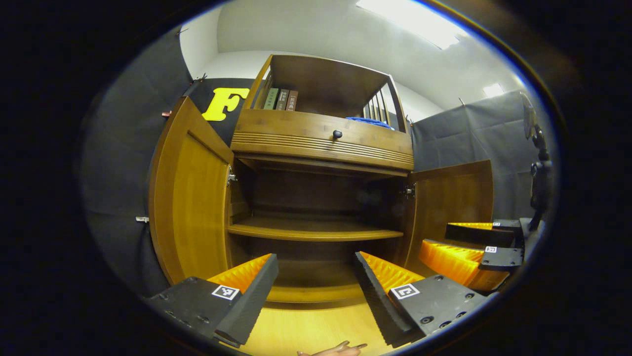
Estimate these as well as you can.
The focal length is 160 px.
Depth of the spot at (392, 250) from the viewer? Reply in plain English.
Relative to the camera, the spot at (392, 250) sits at a depth of 48.3 centimetres.
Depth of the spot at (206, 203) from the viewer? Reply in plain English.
Relative to the camera, the spot at (206, 203) sits at a depth of 24.2 centimetres.
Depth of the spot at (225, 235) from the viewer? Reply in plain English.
Relative to the camera, the spot at (225, 235) sits at a depth of 33.9 centimetres.
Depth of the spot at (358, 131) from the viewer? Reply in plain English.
Relative to the camera, the spot at (358, 131) sits at a depth of 44.6 centimetres.
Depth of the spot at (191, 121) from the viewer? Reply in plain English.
Relative to the camera, the spot at (191, 121) sits at a depth of 14.1 centimetres.
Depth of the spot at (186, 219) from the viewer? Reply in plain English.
Relative to the camera, the spot at (186, 219) sits at a depth of 16.6 centimetres.
